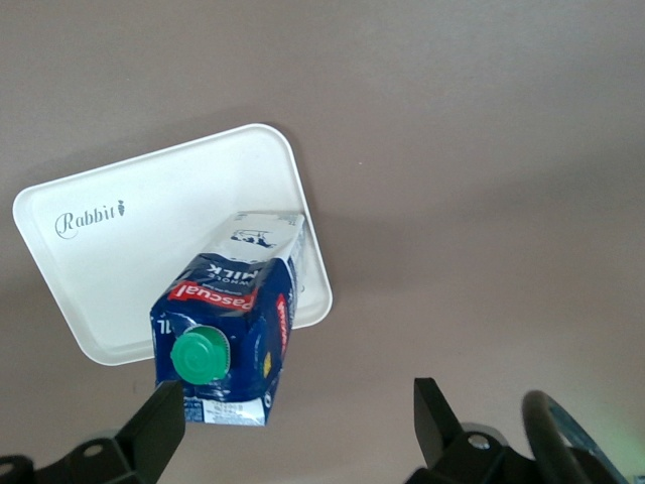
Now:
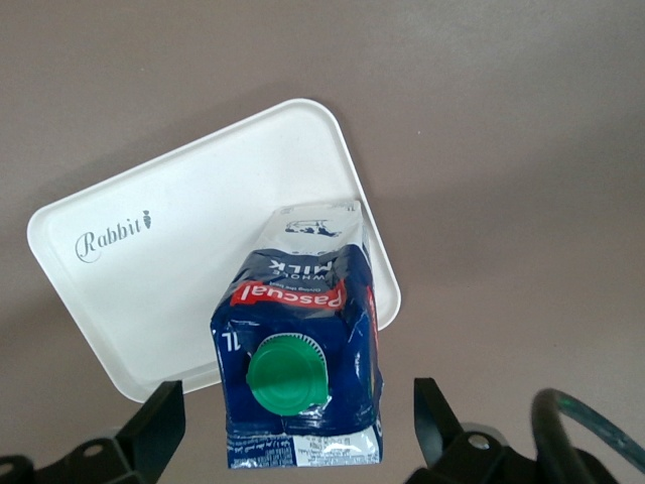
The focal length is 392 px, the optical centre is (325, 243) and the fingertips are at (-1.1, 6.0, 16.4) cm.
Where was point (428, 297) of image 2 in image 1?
[356, 302]
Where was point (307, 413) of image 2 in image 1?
[212, 384]
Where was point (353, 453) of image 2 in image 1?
[244, 416]
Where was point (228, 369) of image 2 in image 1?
[160, 346]
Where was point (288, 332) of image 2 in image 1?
[206, 324]
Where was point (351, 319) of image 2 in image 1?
[252, 320]
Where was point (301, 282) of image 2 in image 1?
[229, 286]
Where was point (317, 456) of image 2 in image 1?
[219, 416]
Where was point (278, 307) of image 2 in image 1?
[203, 305]
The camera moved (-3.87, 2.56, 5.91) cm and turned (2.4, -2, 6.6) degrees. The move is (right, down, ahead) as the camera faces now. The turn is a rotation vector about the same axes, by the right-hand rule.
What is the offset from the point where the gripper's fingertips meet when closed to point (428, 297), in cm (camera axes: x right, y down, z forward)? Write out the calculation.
Match in image 1: (356, 302)
Lens distortion: small
Corrected for the turn = (356, 302) rotated by (-2.4, 2, -6.6) degrees = (378, 314)
Shift in x = 378 - 428 = -50 px
Pixels from centre = 378 - 325 = 53 px
Depth = (focal length * move right - pixels from centre * move ahead) / shift = (392 * (-3.87) - 53 * 5.91) / (-50) = (-1517.04 - 313.23) / (-50) = -1830.27 / (-50) = 36.6 cm
Right of the camera = (x - centre x) * depth / focal length = (428 - 325) * 36.6 / 392 = 9.6 cm
Down from the camera = (y - centre y) * depth / focal length = (297 - 243) * 36.6 / 392 = 5.0 cm
Offset = (right, down, depth) - fingertips = (9.6, 5.0, 36.6) - (-1.1, 6.0, 16.4) = (10.7, -1.0, 20.2) cm
If I closed now, would that point be between the fingertips? no
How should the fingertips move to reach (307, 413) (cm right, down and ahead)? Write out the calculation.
Match in image 1: (212, 384)
Lens distortion: small
Corrected for the turn = (212, 384) rotated by (-2.4, 2, -6.6) degrees = (243, 413)
Shift in x = 243 - 307 = -64 px
Pixels from centre = 243 - 325 = -82 px
Depth = (focal length * move right - pixels from centre * move ahead) / shift = (392 * (-3.87) - (-82) * 5.91) / (-64) = (-1517.04 - (-484.62)) / (-64) = -1032.42 / (-64) = 16.1 cm
Right of the camera = (x - centre x) * depth / focal length = (307 - 325) * 16.1 / 392 = -0.7 cm
Down from the camera = (y - centre y) * depth / focal length = (413 - 243) * 16.1 / 392 = 7.0 cm
Offset = (right, down, depth) - fingertips = (-0.7, 7.0, 16.1) - (-1.1, 6.0, 16.4) = (0.4, 1.0, -0.3) cm
If I closed now, would that point be between the fingertips? maybe
